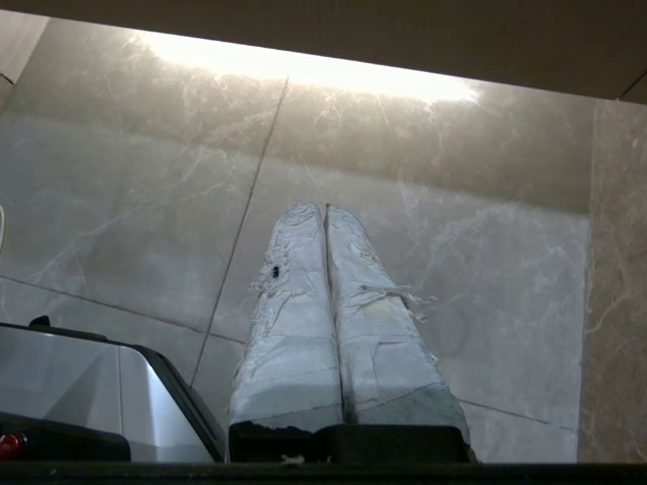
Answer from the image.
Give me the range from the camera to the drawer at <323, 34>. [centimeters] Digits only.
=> 56.8
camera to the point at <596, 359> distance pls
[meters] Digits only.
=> 0.635
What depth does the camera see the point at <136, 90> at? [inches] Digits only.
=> 32.8
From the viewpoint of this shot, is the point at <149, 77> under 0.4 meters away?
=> No.
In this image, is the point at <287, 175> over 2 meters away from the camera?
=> No.
